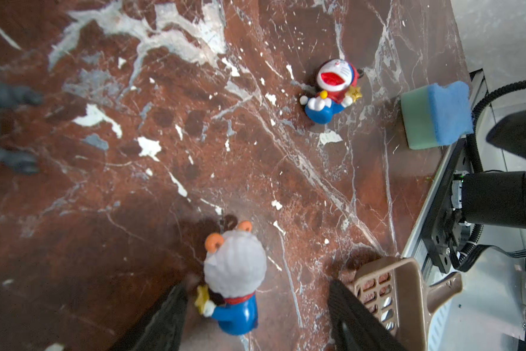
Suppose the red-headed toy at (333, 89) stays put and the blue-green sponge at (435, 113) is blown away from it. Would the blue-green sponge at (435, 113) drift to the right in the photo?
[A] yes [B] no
A
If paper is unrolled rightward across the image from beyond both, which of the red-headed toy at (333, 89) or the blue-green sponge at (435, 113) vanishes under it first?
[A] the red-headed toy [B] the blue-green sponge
A
